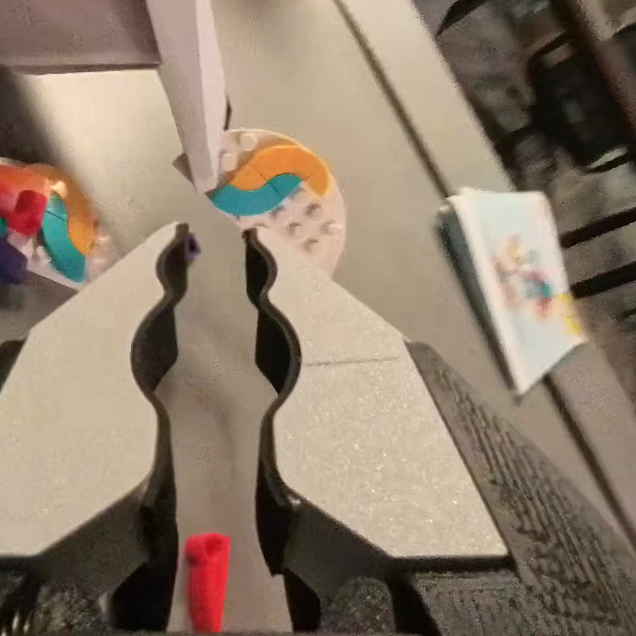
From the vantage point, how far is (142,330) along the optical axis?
9.5 centimetres

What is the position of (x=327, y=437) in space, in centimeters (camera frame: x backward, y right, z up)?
(-8.1, 0.0, -1.6)

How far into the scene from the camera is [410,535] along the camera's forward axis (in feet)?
0.23

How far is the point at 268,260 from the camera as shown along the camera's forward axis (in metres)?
0.12

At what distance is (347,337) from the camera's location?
9.9cm

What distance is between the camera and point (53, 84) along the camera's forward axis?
0.17 m

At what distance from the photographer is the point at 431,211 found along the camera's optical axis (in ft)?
1.28

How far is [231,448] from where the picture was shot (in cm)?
18.2

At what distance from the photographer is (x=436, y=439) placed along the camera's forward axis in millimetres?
83

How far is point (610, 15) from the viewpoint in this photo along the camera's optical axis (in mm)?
5330
